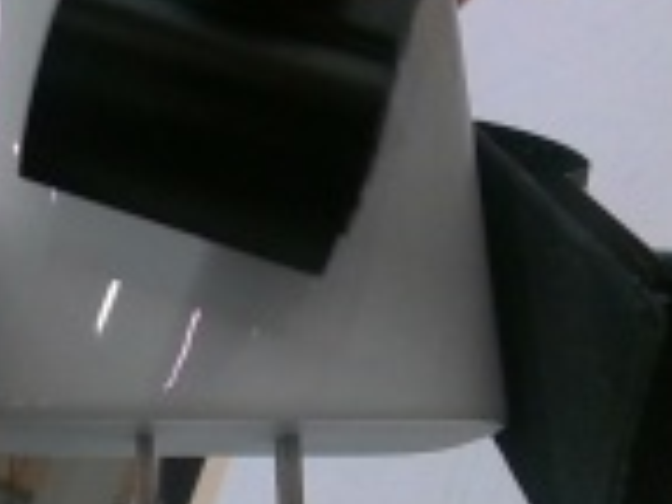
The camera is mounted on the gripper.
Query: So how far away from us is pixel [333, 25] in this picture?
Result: Its depth is about 8.8 cm.
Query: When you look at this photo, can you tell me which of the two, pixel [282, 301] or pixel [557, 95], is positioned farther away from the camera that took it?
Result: I think pixel [557, 95].
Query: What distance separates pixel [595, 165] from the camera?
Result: Around 38.8 cm.
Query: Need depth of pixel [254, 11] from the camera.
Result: Pixel [254, 11] sits about 8.7 cm away.
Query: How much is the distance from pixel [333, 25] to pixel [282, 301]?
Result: roughly 2.4 cm
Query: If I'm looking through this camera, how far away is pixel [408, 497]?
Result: Roughly 38.7 cm.
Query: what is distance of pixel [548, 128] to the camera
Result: It's roughly 42.6 cm from the lens.
